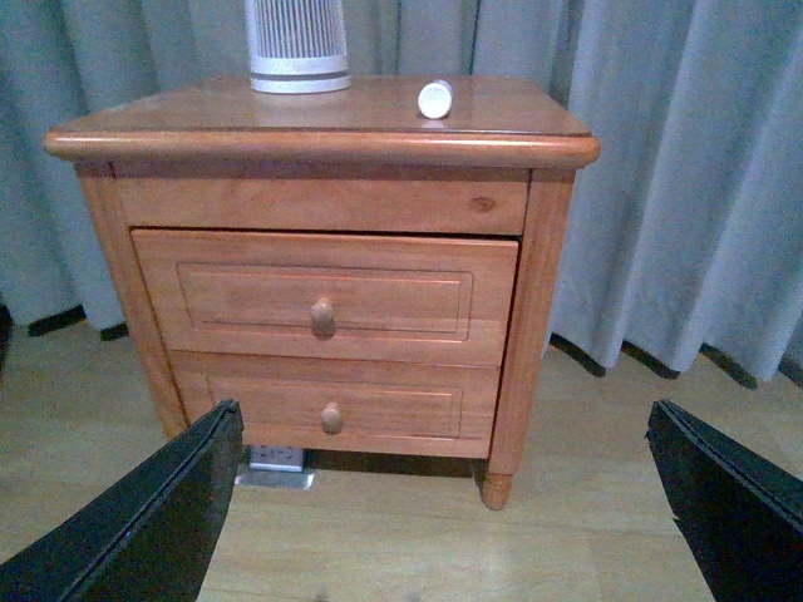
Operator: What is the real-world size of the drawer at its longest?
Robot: 380 mm
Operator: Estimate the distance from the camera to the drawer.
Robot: 517 mm
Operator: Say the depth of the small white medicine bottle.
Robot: 462 mm
